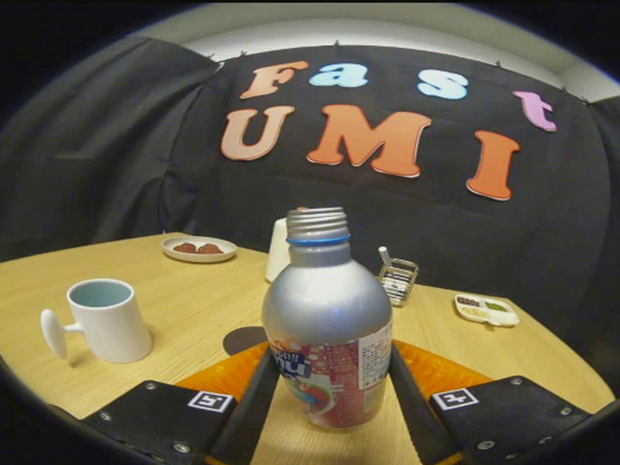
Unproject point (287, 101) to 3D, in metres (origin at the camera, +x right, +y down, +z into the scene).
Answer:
(-0.088, -0.558, 0.839)

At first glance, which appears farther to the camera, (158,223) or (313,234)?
(158,223)

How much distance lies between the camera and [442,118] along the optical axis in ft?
2.223

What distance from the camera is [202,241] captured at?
0.757m

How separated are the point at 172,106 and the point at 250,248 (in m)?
0.844

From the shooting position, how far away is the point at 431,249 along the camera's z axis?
0.734 meters

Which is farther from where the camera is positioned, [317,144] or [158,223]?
[158,223]

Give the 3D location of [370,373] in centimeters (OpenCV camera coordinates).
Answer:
(2.8, 7.8, 10.5)

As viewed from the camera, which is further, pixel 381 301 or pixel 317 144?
pixel 317 144

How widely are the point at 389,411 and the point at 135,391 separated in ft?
0.794

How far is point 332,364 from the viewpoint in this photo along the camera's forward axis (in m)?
0.098

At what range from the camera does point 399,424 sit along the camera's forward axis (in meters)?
0.174

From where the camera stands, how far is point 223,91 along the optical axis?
917 mm

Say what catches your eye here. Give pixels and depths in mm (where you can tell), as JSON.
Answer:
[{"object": "white container", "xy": [277, 250], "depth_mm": 538}, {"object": "silver bottle", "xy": [328, 324], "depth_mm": 96}, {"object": "divided dish", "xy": [486, 309], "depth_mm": 495}, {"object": "table", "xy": [184, 308], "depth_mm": 355}, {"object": "white cup", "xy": [107, 320]}, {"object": "plate", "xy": [199, 249], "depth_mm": 660}]

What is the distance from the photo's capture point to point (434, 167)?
70.7cm

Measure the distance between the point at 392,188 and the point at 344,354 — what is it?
0.732 metres

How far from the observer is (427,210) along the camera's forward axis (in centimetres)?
72.7

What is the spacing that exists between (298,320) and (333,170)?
76.5cm
